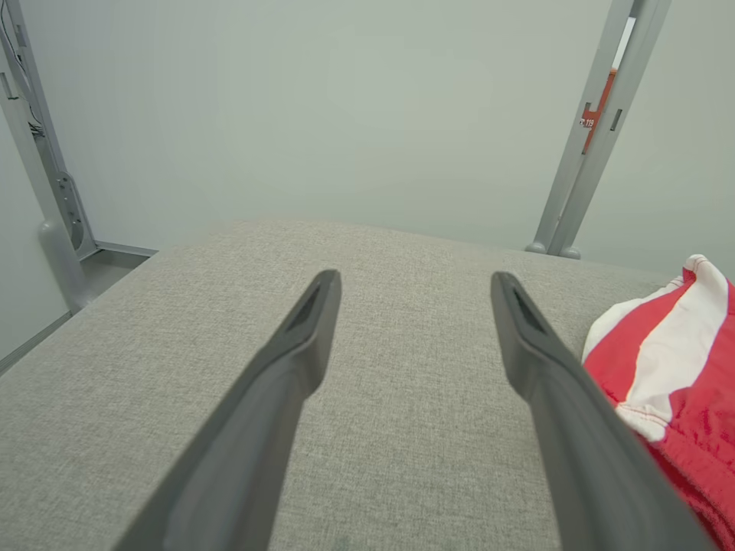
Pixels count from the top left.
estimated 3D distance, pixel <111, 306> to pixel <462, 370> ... 0.279 m
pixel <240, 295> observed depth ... 0.315 m
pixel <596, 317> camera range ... 0.301 m
